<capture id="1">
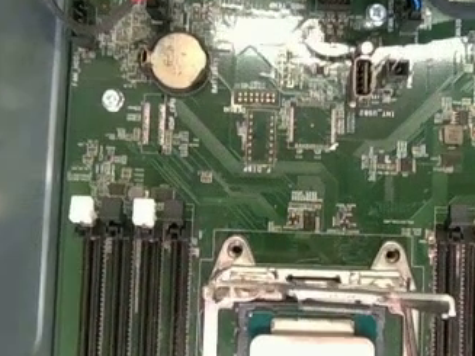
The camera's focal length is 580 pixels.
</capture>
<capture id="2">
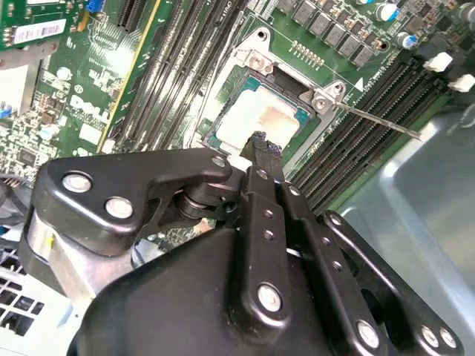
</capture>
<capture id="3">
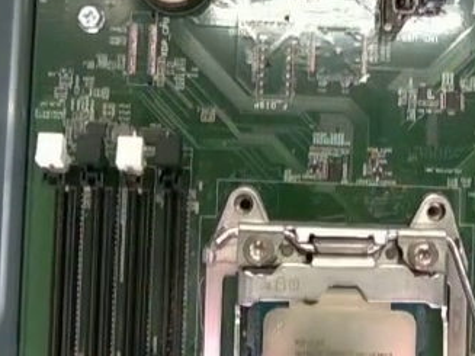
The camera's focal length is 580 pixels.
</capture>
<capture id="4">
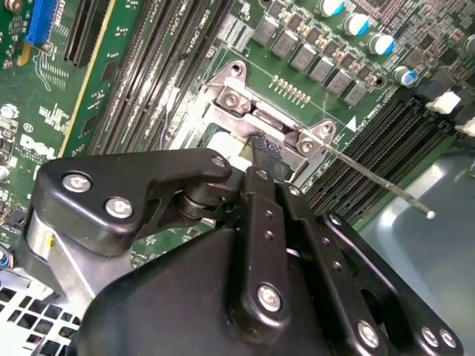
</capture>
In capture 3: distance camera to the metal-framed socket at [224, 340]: 16.4 cm
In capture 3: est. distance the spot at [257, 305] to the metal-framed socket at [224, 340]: 1.4 cm
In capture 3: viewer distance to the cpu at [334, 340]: 15.6 cm
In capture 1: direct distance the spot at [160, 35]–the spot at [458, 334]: 14.9 cm
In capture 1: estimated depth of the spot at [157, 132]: 21.1 cm
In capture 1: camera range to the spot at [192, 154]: 21.0 cm
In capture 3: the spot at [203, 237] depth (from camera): 16.7 cm
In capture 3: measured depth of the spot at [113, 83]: 17.1 cm
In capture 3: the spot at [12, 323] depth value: 16.6 cm
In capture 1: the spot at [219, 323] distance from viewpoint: 20.3 cm
